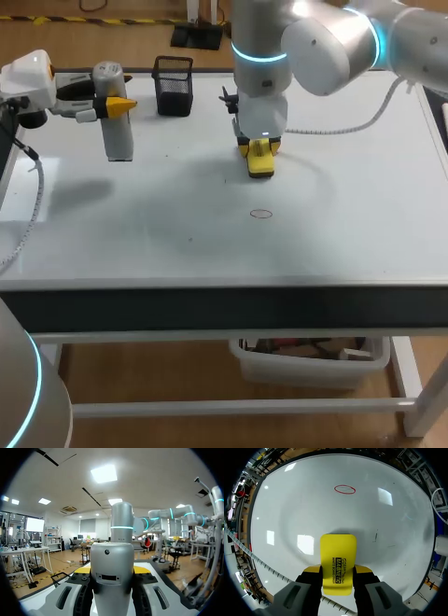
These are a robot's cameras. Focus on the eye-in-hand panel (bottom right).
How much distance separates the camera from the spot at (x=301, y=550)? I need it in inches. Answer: approx. 5.2 in
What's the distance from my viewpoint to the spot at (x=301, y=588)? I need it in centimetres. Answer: approx. 4.5 cm
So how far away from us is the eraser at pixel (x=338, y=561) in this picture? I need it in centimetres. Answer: approx. 9.1 cm
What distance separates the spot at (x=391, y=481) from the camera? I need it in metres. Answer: approx. 0.118 m
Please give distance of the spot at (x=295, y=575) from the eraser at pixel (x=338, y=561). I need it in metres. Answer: approx. 0.130 m
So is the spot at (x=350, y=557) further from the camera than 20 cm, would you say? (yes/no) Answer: no
